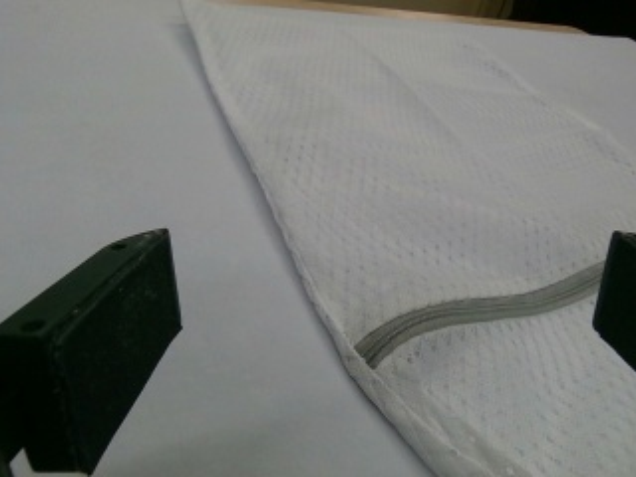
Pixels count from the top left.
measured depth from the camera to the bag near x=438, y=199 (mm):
242
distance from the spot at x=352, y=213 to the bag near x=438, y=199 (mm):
55
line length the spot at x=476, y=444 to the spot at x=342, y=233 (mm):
107
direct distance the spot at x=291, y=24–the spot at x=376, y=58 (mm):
89
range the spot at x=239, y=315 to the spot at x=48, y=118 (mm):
165
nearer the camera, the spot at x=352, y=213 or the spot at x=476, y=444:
spot at x=476, y=444
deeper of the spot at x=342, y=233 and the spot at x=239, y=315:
spot at x=342, y=233
